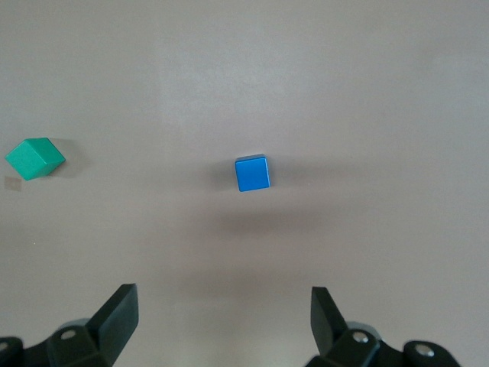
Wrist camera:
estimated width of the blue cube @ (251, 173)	5.1 cm
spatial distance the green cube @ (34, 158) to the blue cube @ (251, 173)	34.7 cm
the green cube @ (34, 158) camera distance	46.8 cm
